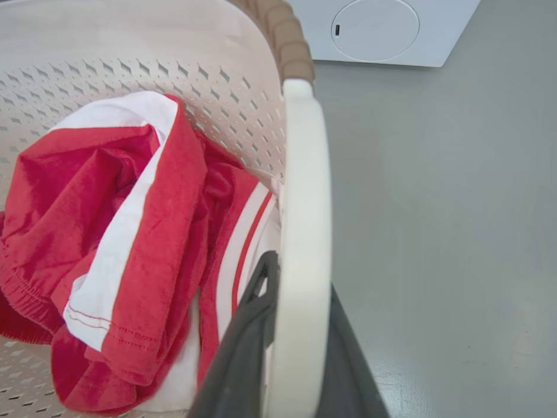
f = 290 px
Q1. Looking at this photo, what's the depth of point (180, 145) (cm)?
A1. The distance from the camera to point (180, 145) comes out to 13.8 cm.

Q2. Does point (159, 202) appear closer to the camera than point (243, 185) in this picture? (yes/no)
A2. yes

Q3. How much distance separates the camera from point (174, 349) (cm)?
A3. The distance from the camera to point (174, 349) is 15.2 cm.

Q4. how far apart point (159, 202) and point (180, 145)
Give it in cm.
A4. Straight-line distance, point (159, 202) to point (180, 145): 3.0 cm.

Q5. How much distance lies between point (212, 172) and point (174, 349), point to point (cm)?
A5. The distance separating point (212, 172) and point (174, 349) is roughly 9.7 cm.

